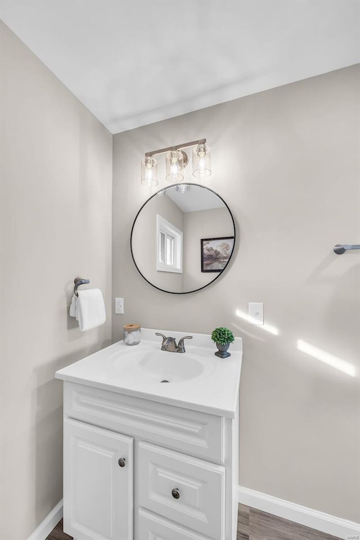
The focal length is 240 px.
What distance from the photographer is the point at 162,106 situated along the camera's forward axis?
153 centimetres

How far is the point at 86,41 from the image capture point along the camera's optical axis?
1131 millimetres

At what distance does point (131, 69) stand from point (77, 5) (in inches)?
13.3

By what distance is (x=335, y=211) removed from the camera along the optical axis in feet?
4.12

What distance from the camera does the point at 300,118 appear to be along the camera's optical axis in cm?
133

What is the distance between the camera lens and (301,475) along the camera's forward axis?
1292mm

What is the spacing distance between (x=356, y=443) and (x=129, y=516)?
44.2 inches

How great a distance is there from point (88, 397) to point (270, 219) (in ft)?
4.28

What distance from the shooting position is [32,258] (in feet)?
3.83

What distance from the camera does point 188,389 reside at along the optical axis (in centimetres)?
96

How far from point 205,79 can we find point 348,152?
0.87 meters

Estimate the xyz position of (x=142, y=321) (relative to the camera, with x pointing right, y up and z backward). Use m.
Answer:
(-0.26, -0.36, -1.67)

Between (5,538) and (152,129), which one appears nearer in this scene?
(5,538)

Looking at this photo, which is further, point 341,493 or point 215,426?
point 341,493

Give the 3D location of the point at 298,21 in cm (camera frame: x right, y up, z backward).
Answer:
(52, 108, -105)

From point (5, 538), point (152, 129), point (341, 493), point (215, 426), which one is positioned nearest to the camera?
point (215, 426)

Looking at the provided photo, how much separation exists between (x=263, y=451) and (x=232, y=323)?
0.73 m

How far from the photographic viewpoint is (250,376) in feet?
4.60

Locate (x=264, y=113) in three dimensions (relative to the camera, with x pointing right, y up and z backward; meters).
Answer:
(0.49, 0.91, -1.40)

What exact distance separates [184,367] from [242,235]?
827 mm

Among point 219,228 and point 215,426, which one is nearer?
point 215,426

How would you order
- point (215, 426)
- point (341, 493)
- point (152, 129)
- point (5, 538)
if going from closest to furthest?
point (215, 426) < point (5, 538) < point (341, 493) < point (152, 129)

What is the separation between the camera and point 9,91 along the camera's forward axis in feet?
3.51
